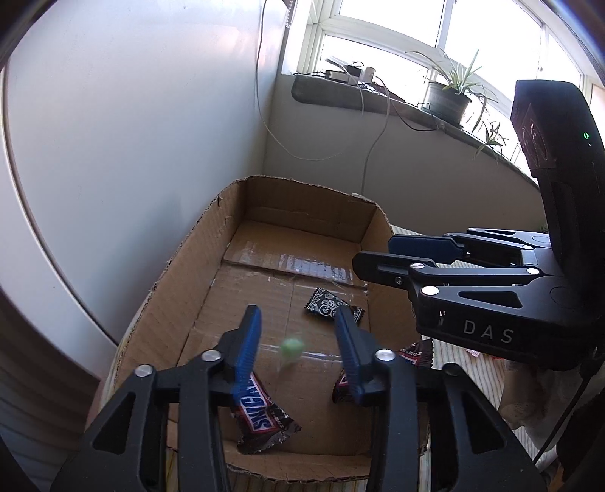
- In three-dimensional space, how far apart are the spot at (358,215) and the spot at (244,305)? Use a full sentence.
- The Euclidean distance from the spot at (358,215) to the spot at (244,305) measures 16 cm.
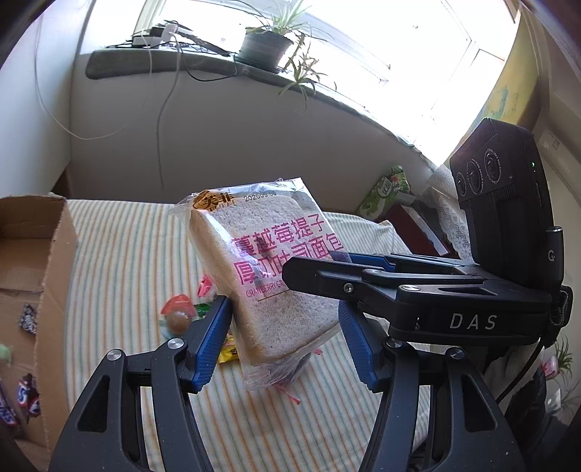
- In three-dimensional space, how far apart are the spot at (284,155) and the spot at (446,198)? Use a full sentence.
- The Euclidean distance from the spot at (284,155) to the spot at (446,198) measures 106 cm.
